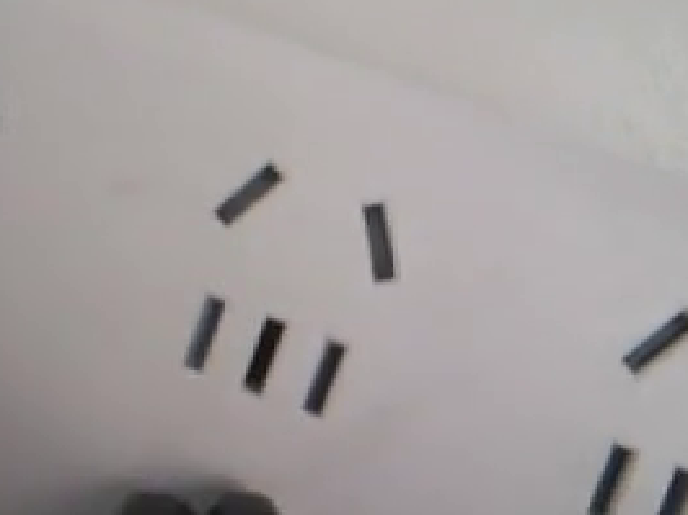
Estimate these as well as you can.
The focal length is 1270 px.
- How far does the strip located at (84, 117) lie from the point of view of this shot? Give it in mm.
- 130 millimeters
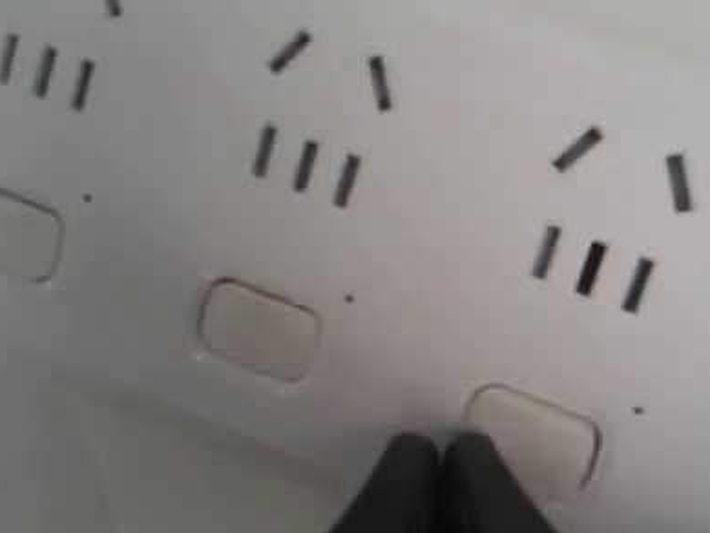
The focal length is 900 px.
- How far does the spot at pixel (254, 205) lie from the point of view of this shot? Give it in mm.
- 132 millimeters
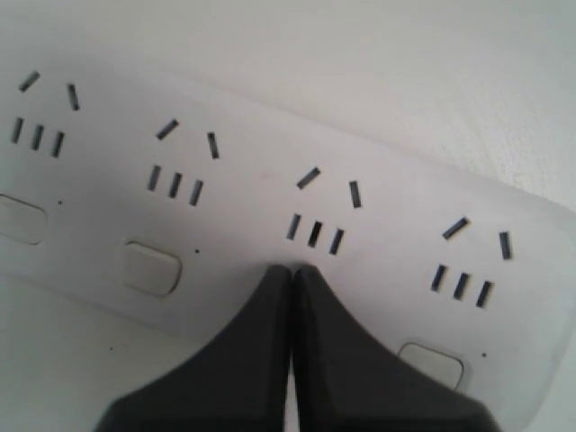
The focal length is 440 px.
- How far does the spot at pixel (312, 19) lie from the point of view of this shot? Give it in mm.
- 123 millimeters
